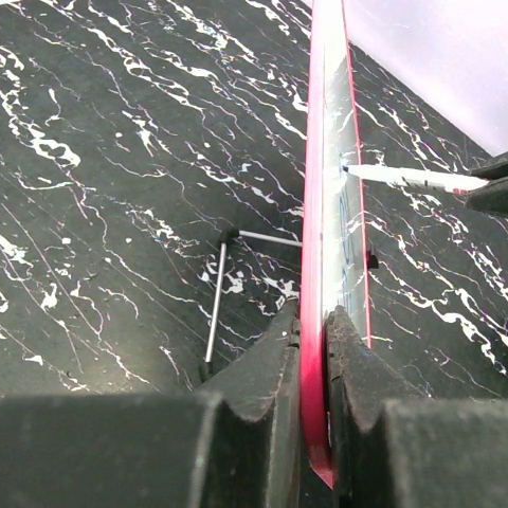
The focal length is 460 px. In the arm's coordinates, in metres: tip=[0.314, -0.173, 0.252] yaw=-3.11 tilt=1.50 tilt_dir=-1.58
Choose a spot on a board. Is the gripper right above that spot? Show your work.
Board: at (334, 256)
Going straight down, the gripper lands at: (314, 313)
Error right in the picture ~ -0.002 m
Error up in the picture ~ 0.011 m
Picture right, in the arm's axes = (cos(yaw), sin(yaw)) = (cos(-3.11), sin(-3.11)) = (-1.000, -0.032)
Picture up, in the arm's axes = (-sin(yaw), cos(yaw)) = (0.032, -1.000)
Move = error right * picture right + error up * picture up = -0.002 * (-1.000, -0.032) + 0.011 * (0.032, -1.000) = (0.002, -0.011) m
Target = tip + move = (0.314, -0.173) + (0.002, -0.011) = (0.316, -0.184) m
Distance to move = sqrt(0.002**2 + (-0.011)**2) = 0.011 m
Lined up (within 0.02 m)? 0.011 < 0.02, so yes
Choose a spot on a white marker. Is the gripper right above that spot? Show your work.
White marker: at (424, 180)
Going straight down, the gripper lands at: (314, 313)
Error right in the picture ~ 0.078 m
Error up in the picture ~ 0.112 m
Picture right, in the arm's axes = (cos(yaw), sin(yaw)) = (cos(-3.11), sin(-3.11)) = (-1.000, -0.032)
Picture up, in the arm's axes = (-sin(yaw), cos(yaw)) = (0.032, -1.000)
Move = error right * picture right + error up * picture up = 0.078 * (-1.000, -0.032) + 0.112 * (0.032, -1.000) = (-0.074, -0.114) m
Target = tip + move = (0.314, -0.173) + (-0.074, -0.114) = (0.240, -0.287) m
Distance to move = sqrt((-0.074)**2 + (-0.114)**2) = 0.136 m
Lined up (within 0.02 m)? 0.136 >= 0.02, so no
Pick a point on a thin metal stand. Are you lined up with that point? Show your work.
Thin metal stand: at (229, 235)
Going straight down, the gripper lands at: (314, 313)
Error right in the picture ~ 0.020 m (measured parallel to the ground, though from here the point appears left of the landing spot)
Error up in the picture ~ 0.204 m
Picture right, in the arm's axes = (cos(yaw), sin(yaw)) = (cos(-3.11), sin(-3.11)) = (-1.000, -0.032)
Picture up, in the arm's axes = (-sin(yaw), cos(yaw)) = (0.032, -1.000)
Move = error right * picture right + error up * picture up = 0.020 * (-1.000, -0.032) + 0.204 * (0.032, -1.000) = (-0.013, -0.205) m
Target = tip + move = (0.314, -0.173) + (-0.013, -0.205) = (0.301, -0.378) m
Distance to move = sqrt((-0.013)**2 + (-0.205)**2) = 0.205 m
Lined up (within 0.02 m)? 0.205 >= 0.02, so no
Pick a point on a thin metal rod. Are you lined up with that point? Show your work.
Thin metal rod: at (219, 280)
Going straight down, the gripper lands at: (314, 313)
Error right in the picture ~ 0.018 m (measured parallel to the ground, though from here the point appears left of the landing spot)
Error up in the picture ~ 0.151 m
Picture right, in the arm's axes = (cos(yaw), sin(yaw)) = (cos(-3.11), sin(-3.11)) = (-1.000, -0.032)
Picture up, in the arm's axes = (-sin(yaw), cos(yaw)) = (0.032, -1.000)
Move = error right * picture right + error up * picture up = 0.018 * (-1.000, -0.032) + 0.151 * (0.032, -1.000) = (-0.013, -0.152) m
Target = tip + move = (0.314, -0.173) + (-0.013, -0.152) = (0.301, -0.325) m
Distance to move = sqrt((-0.013)**2 + (-0.152)**2) = 0.153 m
Lined up (within 0.02 m)? 0.153 >= 0.02, so no
